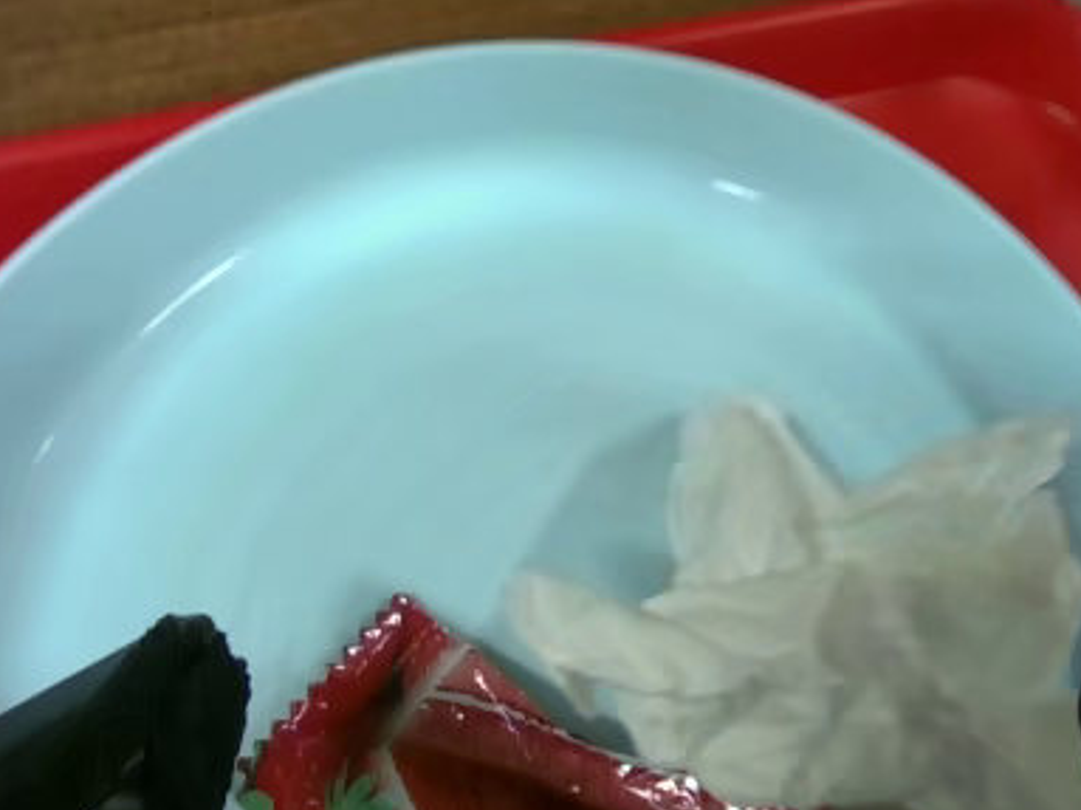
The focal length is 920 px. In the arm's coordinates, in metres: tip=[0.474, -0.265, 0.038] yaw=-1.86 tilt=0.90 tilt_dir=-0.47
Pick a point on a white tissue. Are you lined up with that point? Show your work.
White tissue: at (836, 673)
Spot straight below the gripper: (620, 678)
Offset right in the image ~ 0.027 m
Offset up in the image ~ 0.001 m
Image right, in the arm's axes = (cos(yaw), sin(yaw)) = (cos(-1.86), sin(-1.86)) = (-0.285, -0.958)
Image up, in the arm's axes = (-sin(yaw), cos(yaw)) = (0.958, -0.285)
Move = offset right * image right + offset up * image up = 0.027 * (-0.285, -0.958) + 0.001 * (0.958, -0.285) = (-0.007, -0.026) m
Goal = tip + move = (0.474, -0.265) + (-0.007, -0.026) = (0.467, -0.291) m
Length of the move = sqrt((-0.007)**2 + (-0.026)**2) = 0.027 m
Lined up (within 0.02 m)? 0.027 >= 0.02, so no
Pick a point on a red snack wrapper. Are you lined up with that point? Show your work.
Red snack wrapper: at (416, 757)
Spot straight below the gripper: (620, 678)
Offset right in the image ~ -0.023 m
Offset up in the image ~ -0.009 m
Image right, in the arm's axes = (cos(yaw), sin(yaw)) = (cos(-1.86), sin(-1.86)) = (-0.285, -0.958)
Image up, in the arm's axes = (-sin(yaw), cos(yaw)) = (0.958, -0.285)
Move = offset right * image right + offset up * image up = -0.023 * (-0.285, -0.958) + (-0.009) * (0.958, -0.285) = (-0.002, 0.025) m
Goal = tip + move = (0.474, -0.265) + (-0.002, 0.025) = (0.472, -0.240) m
Length of the move = sqrt((-0.002)**2 + 0.025**2) = 0.025 m
Lined up (within 0.02 m)? 0.025 >= 0.02, so no
